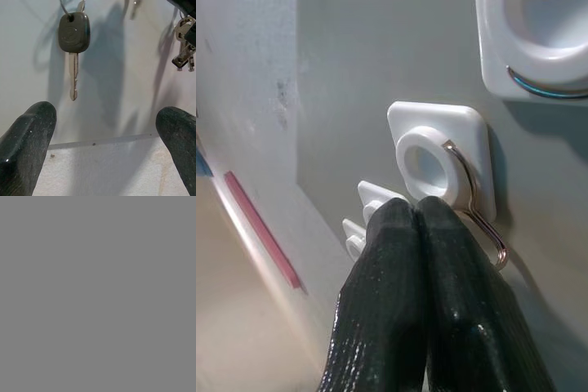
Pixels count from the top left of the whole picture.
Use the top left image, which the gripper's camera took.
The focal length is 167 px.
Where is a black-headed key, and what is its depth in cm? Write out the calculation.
Location: (74, 37)
Edge pixels: (74, 12), (74, 100)
Size in pixels = 100 - 12 = 88 px
Actual size ~ 8.1 cm
Distance = focal length * actual size / size in pixels = 167 * 8.1 / 88 = 15.4 cm
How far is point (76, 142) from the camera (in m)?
0.19
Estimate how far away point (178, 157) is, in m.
0.08
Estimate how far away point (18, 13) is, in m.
0.14
